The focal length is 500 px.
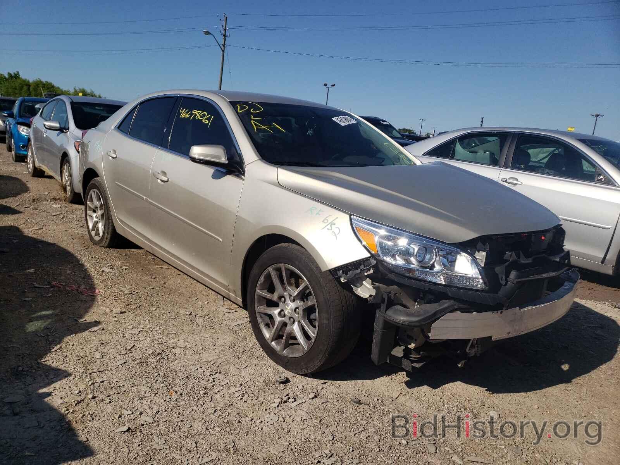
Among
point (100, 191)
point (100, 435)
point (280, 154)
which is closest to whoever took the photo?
point (100, 435)

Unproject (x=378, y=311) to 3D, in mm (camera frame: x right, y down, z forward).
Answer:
(367, 423, 2672)

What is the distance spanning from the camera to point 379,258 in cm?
267

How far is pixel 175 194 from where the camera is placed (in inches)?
155

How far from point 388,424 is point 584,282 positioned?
156 inches

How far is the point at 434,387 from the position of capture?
319 centimetres

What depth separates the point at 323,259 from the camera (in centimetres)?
280

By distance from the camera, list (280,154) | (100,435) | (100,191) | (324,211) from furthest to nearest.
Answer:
(100,191) > (280,154) > (324,211) > (100,435)

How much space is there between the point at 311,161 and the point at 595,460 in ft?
8.14

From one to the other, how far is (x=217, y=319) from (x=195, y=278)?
37 cm

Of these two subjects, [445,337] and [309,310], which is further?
[309,310]

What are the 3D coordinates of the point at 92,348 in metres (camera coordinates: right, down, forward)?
(-1.44, 0.77, 3.32)

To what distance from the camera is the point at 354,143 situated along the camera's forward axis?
13.6 feet

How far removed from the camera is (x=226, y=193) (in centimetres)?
352

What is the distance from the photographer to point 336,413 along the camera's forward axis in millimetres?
2830

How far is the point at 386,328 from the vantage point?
2.67 m

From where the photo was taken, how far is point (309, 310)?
9.96 ft

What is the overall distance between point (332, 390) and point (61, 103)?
24.0ft

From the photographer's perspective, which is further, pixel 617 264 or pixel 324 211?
pixel 617 264

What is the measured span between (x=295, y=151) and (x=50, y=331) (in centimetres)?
214

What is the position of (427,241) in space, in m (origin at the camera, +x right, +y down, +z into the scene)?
(0.63, 0.05, 2.68)

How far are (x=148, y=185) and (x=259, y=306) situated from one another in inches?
66.6
